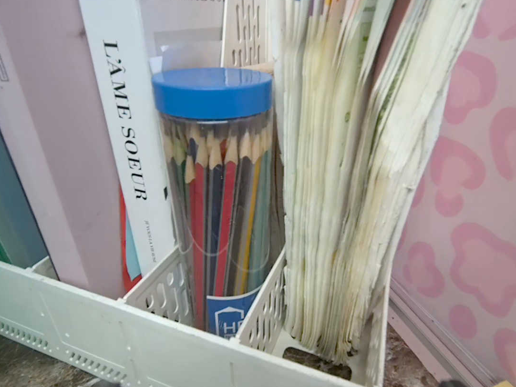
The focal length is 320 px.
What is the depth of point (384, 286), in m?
0.23
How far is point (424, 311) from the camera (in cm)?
39.1
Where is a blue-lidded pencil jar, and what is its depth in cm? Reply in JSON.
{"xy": [211, 102], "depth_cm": 15.7}
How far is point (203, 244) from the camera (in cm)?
20.6
